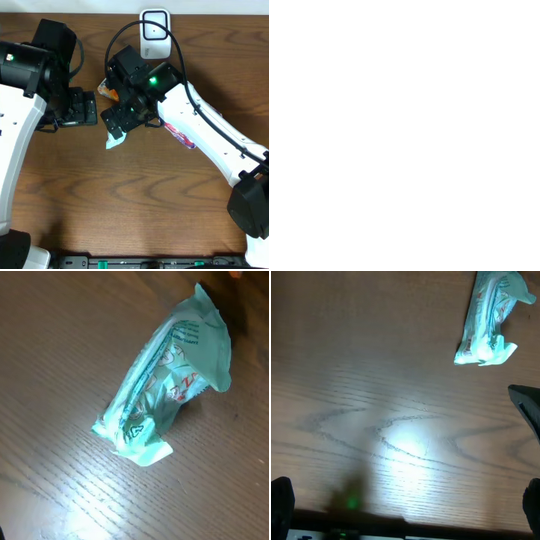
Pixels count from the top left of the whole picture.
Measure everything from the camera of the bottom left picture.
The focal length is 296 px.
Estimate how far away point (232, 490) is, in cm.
22.4
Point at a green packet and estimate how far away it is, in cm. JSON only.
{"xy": [160, 384], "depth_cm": 18.4}
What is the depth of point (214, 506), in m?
0.229
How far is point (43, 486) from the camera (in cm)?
25.2
